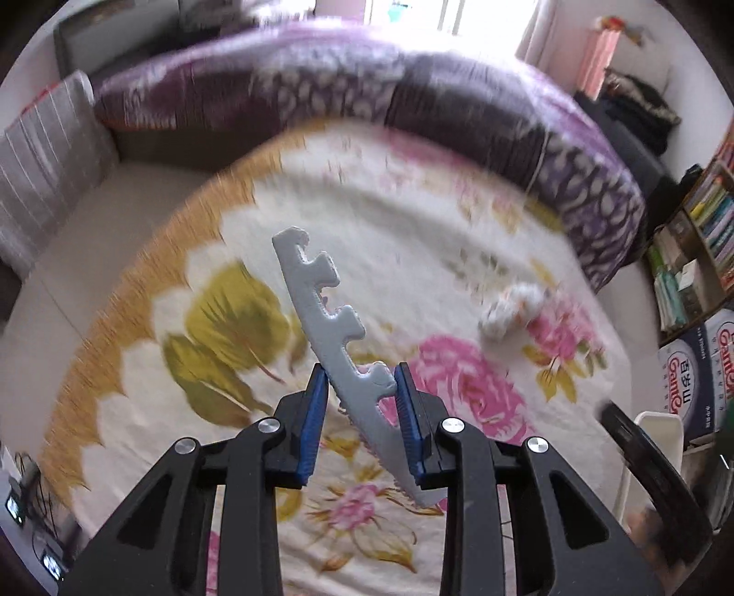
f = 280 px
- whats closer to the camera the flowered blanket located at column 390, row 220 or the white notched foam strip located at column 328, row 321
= white notched foam strip
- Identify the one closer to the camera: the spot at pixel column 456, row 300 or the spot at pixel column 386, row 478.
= spot at pixel column 386, row 478
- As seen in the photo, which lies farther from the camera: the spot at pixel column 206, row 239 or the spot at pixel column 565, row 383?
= spot at pixel column 206, row 239
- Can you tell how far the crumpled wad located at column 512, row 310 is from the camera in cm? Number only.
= 22.7
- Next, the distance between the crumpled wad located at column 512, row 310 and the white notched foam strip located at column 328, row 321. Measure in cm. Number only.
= 18.1
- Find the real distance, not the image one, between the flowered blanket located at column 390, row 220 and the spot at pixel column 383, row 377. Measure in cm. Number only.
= 21.0
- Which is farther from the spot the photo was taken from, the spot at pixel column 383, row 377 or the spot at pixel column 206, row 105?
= spot at pixel column 206, row 105
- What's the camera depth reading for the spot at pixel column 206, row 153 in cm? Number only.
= 59.9
